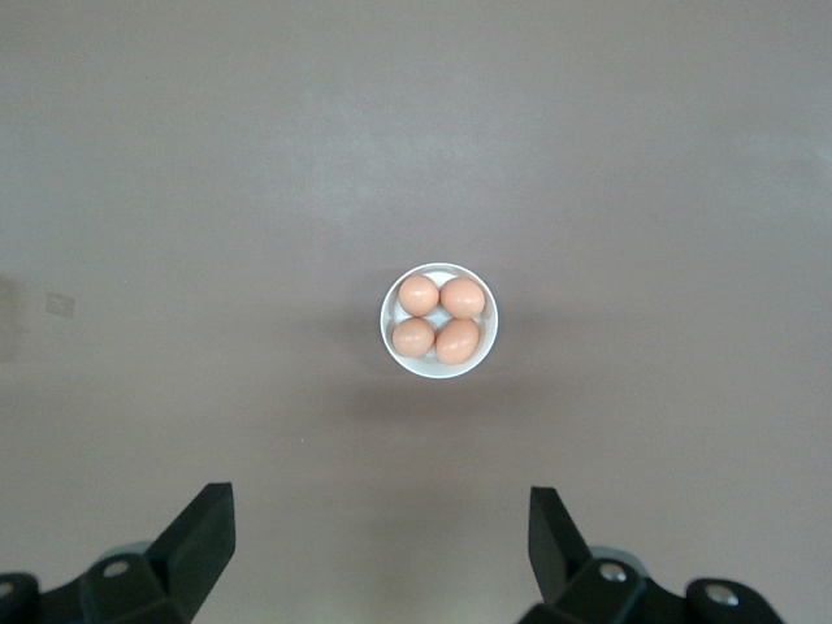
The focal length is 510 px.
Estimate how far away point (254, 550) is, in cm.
60.7
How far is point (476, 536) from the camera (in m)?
0.613
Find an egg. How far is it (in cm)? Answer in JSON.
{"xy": [458, 341], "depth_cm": 51.8}
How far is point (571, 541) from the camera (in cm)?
11.6
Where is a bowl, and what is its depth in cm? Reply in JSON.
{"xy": [429, 367], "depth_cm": 53.2}
